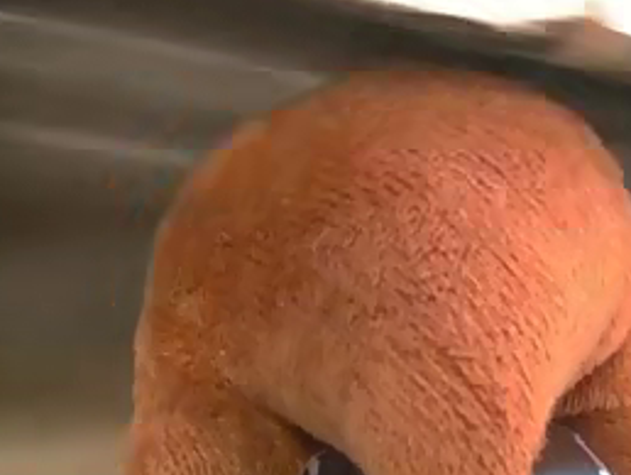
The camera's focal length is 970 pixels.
point <336, 388> range from camera (cm): 7.8
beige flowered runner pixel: not in this picture
real distance the orange toy @ <399, 324> to point <461, 331> (cm): 0.5
depth at point <348, 456> (cm): 7.6
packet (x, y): not in frame
